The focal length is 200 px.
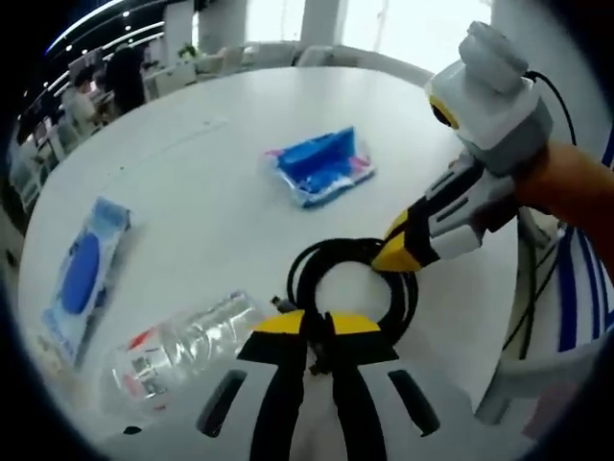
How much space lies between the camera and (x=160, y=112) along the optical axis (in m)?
0.40

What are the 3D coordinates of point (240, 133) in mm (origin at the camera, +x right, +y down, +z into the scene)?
(-130, -157, 312)

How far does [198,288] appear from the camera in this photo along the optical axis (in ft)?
0.48

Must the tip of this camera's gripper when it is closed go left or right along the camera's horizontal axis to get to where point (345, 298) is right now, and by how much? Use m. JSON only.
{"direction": "right", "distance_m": 0.028}

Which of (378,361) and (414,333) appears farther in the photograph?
(414,333)

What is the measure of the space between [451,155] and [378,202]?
0.31 m

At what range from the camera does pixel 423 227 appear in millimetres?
126

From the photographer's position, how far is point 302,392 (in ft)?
0.35

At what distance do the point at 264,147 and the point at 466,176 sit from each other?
0.27 m

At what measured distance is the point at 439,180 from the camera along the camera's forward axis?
0.491ft

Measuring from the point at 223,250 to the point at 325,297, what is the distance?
10.2 cm

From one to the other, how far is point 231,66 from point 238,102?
224.8cm

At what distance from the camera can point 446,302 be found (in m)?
0.16

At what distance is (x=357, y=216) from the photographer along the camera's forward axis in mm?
219

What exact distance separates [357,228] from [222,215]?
0.468 ft

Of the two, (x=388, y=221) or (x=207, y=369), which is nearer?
(x=207, y=369)

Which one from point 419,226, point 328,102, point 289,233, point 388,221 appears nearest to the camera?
point 419,226

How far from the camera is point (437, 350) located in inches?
5.15

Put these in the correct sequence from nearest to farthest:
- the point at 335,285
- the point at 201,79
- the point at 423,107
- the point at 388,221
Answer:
1. the point at 335,285
2. the point at 388,221
3. the point at 423,107
4. the point at 201,79

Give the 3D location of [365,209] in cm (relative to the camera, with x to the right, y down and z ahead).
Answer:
(5.6, -1.7, 22.7)

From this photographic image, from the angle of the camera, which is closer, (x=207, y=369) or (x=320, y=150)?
(x=207, y=369)

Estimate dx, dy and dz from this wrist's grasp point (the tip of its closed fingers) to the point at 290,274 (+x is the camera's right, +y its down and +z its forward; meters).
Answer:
(-0.018, -0.009, 0.042)

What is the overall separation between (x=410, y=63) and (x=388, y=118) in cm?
188.4

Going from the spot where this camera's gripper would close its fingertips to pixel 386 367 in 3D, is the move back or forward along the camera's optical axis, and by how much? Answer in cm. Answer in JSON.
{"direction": "back", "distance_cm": 6.5}

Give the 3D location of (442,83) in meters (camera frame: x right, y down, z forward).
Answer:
(0.071, -0.078, 0.076)

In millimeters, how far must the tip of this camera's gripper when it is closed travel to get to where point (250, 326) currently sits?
55

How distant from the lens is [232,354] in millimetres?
119
